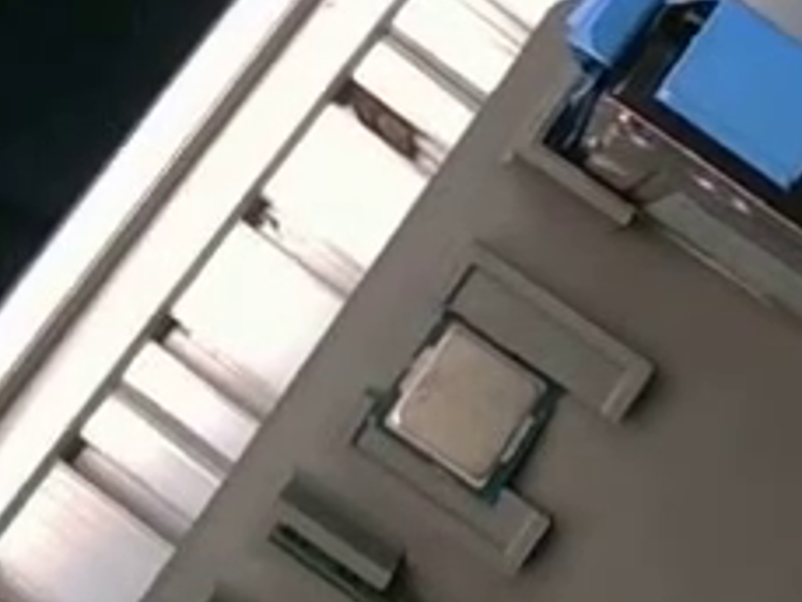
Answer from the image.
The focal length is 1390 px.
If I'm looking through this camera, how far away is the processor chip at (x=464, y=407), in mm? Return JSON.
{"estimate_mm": 353}
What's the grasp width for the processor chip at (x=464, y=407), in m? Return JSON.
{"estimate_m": 0.035}
